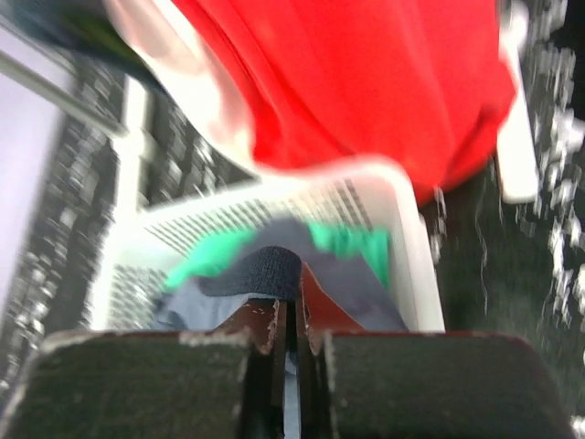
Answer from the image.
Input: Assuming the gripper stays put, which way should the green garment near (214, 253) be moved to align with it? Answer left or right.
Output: right
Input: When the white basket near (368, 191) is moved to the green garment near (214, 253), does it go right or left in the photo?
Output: left
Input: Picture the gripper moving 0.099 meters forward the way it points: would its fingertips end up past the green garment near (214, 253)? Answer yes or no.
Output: no
